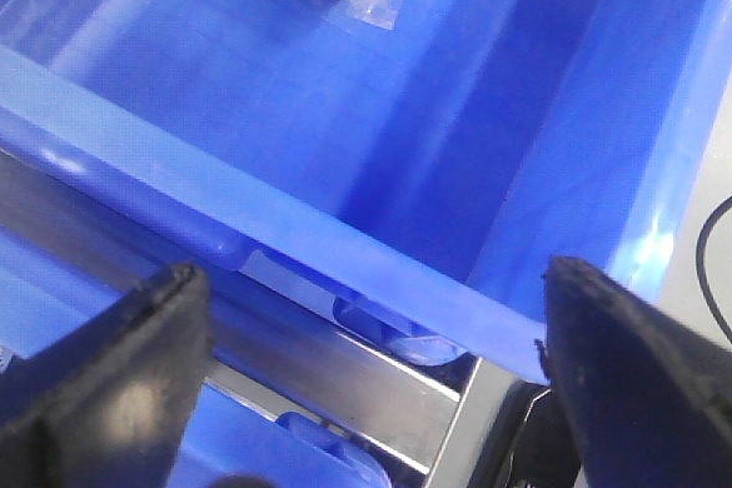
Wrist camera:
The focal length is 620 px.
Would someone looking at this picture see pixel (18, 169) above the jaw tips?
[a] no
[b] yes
b
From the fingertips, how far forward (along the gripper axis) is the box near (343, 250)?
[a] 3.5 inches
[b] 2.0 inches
b
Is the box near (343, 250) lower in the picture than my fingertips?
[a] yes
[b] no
b
